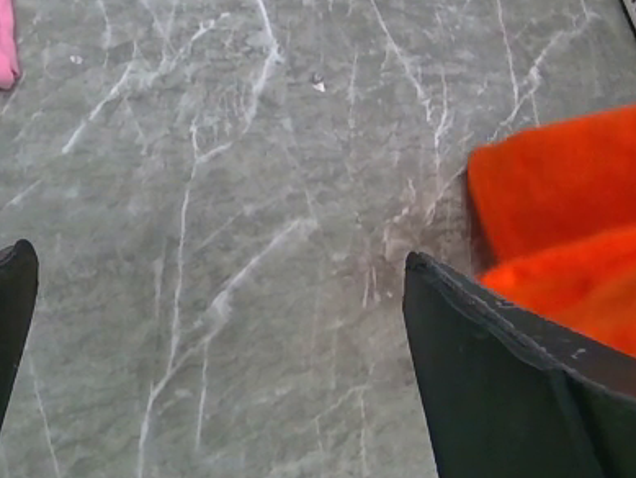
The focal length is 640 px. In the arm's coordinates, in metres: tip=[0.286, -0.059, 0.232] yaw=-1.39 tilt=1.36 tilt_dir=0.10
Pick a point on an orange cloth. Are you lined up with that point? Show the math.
Orange cloth: pixel (625, 216)
Where the gripper would land if lowered straight down: (77, 395)
Error right in the image ≈ 0.302 m
Error up in the image ≈ 0.110 m
Image right, in the arm's axes = (cos(yaw), sin(yaw)) = (cos(-1.39), sin(-1.39)) = (0.180, -0.984)
Image up, in the arm's axes = (-sin(yaw), cos(yaw)) = (0.984, 0.180)
Move = error right × image right + error up × image up = 0.302 × (0.180, -0.984) + 0.110 × (0.984, 0.180) = (0.163, -0.277) m
Target = tip + move = (0.286, -0.059) + (0.163, -0.277) = (0.449, -0.336) m
Distance to move = √(0.163² + (-0.277)²) = 0.321 m
Lined up (within 0.02 m)? 0.321 ≥ 0.02, so no
